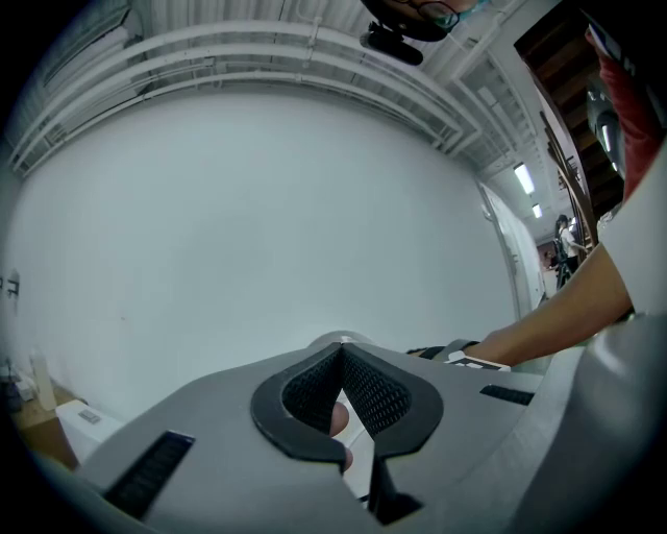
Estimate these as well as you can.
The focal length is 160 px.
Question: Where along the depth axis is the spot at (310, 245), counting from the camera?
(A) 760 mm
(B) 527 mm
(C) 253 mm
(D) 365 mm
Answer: B

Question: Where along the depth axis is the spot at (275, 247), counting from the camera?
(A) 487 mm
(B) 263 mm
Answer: A

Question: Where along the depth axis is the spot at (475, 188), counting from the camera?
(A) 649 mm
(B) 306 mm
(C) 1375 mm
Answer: C

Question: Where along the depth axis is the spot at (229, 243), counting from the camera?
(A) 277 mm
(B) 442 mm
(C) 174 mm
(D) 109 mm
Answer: B

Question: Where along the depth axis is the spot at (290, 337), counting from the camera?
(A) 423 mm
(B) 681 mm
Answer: A

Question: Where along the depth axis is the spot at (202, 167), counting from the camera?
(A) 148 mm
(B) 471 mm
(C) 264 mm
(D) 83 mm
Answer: B

